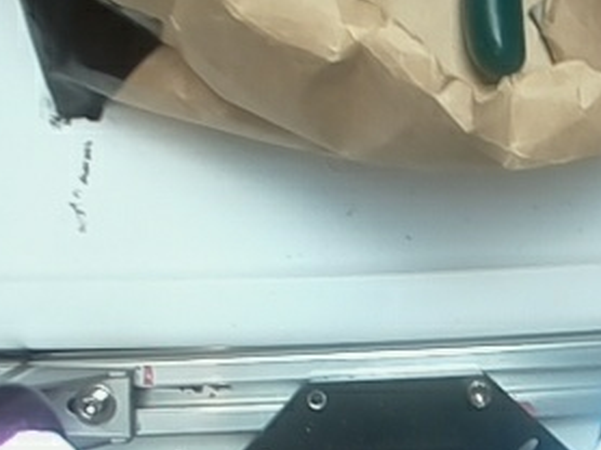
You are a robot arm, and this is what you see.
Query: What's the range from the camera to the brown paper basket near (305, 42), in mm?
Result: 186 mm.
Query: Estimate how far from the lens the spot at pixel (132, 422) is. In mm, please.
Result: 293 mm.
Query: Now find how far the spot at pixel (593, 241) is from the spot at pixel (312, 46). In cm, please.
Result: 16 cm.
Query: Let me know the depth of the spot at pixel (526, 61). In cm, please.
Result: 28 cm.
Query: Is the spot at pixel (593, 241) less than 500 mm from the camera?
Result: Yes.
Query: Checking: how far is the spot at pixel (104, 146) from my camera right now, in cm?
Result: 29 cm.
